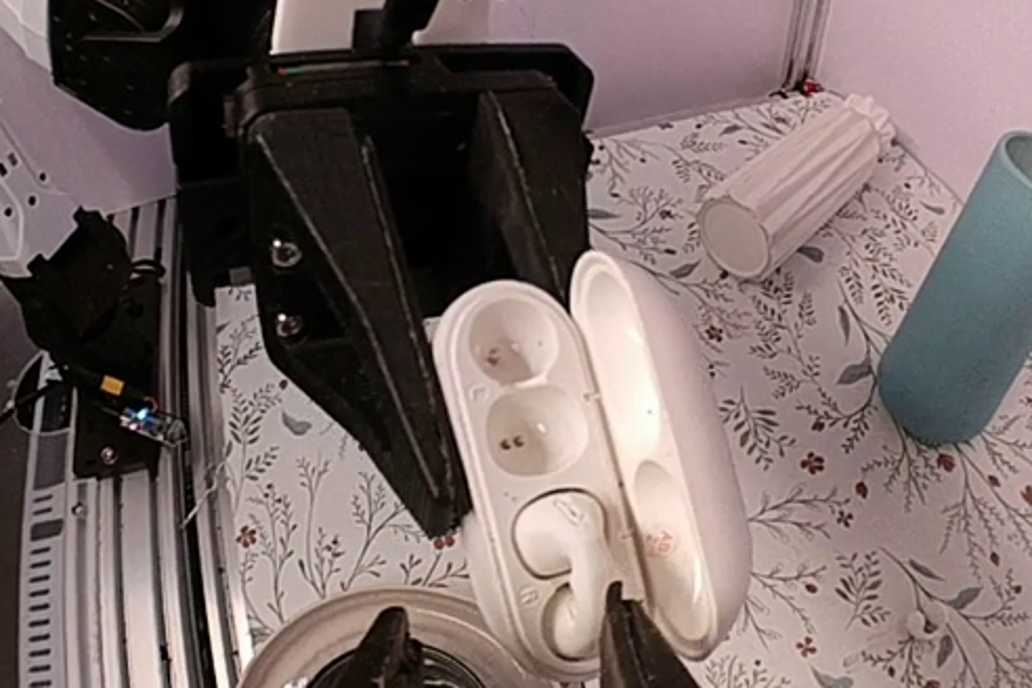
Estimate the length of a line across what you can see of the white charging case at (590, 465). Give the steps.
Physical size: about 3.9 cm
Edge pixels: (471, 491), (725, 438)
Size in the image = sqrt((725 - 471)^2 + (491 - 438)^2) = 259 px
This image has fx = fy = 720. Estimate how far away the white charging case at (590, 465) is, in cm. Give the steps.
Depth = focal length * physical size / size in the image = 720 * 3.9 / 259 = 10.8 cm
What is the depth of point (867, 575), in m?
0.379
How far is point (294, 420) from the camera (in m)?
0.488
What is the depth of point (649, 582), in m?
0.105
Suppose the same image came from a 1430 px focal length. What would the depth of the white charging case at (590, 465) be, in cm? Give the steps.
Depth = focal length * physical size / size in the image = 1430 * 3.9 / 259 = 21.5 cm
